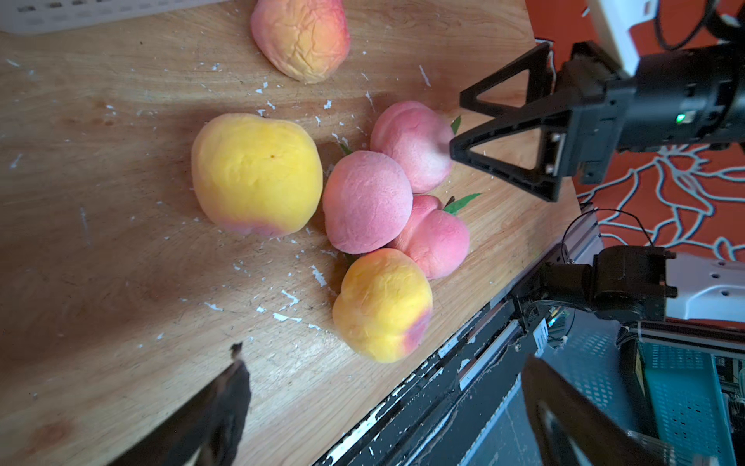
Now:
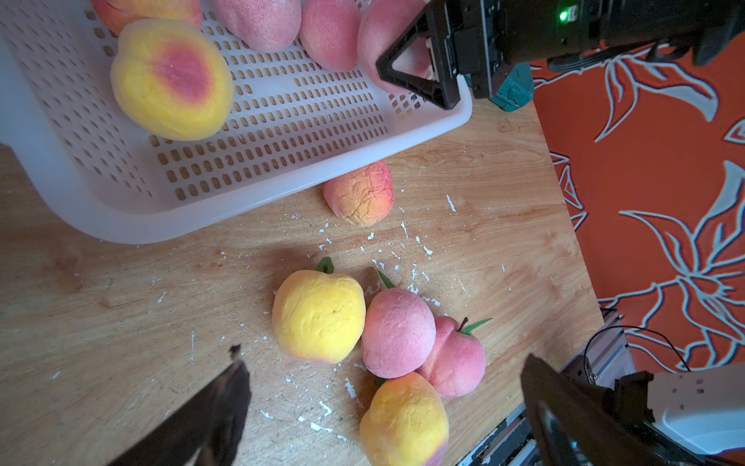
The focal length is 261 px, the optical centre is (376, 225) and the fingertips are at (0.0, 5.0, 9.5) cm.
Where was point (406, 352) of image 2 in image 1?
[377, 214]
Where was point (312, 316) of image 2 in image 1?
[241, 161]
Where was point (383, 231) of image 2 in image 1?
[344, 100]
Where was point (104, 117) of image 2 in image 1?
out of view
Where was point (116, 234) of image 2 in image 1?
out of view
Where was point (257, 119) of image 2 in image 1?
out of view
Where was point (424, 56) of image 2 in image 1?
out of view
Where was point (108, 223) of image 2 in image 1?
out of view
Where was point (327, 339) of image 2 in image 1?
[267, 192]
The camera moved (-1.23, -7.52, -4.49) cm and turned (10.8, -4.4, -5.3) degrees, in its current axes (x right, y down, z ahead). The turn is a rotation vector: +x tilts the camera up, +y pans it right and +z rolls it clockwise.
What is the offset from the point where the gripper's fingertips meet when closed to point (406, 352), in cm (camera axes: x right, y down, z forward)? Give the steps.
In image 1: (377, 214)
Lens distortion: small, but non-square pixels can throw off triangulation
Estimated depth: about 22.6 cm
Right of the camera: about 2.7 cm
Down from the camera: about 10.3 cm
Offset = (right, down, depth) - fingertips = (2.7, 10.3, 22.6) - (0.0, 5.0, 9.5) = (2.7, 5.3, 13.1) cm
Between the fingers? no
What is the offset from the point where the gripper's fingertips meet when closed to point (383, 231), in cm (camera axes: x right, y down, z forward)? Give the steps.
In image 1: (344, 100)
Lens distortion: small, but non-square pixels can throw off triangulation
Estimated depth: about 33.0 cm
Right of the camera: about 1.0 cm
Down from the camera: about 0.6 cm
Offset = (right, down, depth) - fingertips = (1.0, 0.6, 33.0) - (0.0, 5.0, 9.5) = (1.0, -4.4, 23.5) cm
Between the fingers? no
